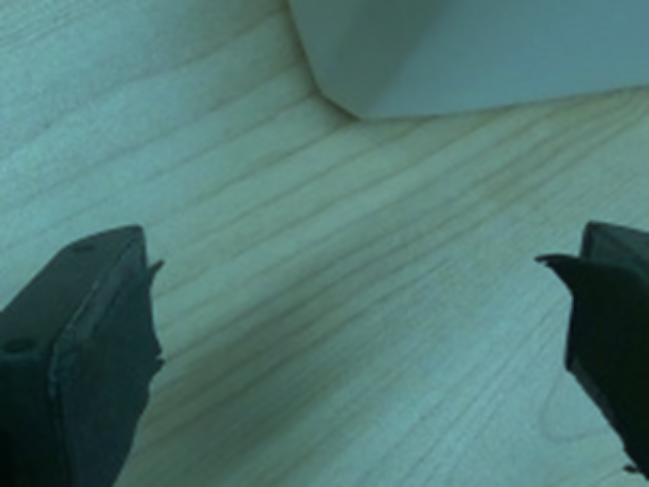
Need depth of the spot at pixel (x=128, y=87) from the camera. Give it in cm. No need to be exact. Approximately 15 centimeters.
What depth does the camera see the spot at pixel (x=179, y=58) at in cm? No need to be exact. Approximately 15 centimeters.
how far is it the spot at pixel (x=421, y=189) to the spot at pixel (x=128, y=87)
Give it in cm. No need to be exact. Approximately 7 centimeters.
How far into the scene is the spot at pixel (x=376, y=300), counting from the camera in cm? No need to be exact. Approximately 15 centimeters.
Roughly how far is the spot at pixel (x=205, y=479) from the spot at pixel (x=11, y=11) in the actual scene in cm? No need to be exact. Approximately 10 centimeters.
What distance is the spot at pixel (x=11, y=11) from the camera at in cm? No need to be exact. Approximately 15 centimeters.
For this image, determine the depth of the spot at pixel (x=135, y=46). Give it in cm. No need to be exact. Approximately 15 centimeters.
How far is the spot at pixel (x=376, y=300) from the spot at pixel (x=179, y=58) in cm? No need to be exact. Approximately 7 centimeters.
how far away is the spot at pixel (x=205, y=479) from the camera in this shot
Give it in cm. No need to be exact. Approximately 13 centimeters.
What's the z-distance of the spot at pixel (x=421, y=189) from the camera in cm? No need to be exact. Approximately 16 centimeters.
